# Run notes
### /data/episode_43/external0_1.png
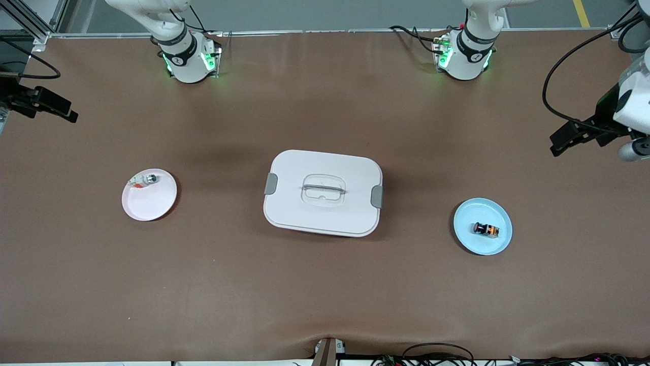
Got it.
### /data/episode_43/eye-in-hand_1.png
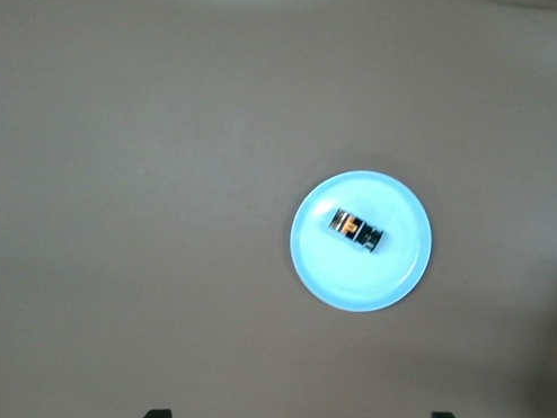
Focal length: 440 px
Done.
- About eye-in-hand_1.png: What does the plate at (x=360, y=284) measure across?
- approximately 7.4 in
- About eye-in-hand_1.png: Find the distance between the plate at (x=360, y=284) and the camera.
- approximately 23.4 in
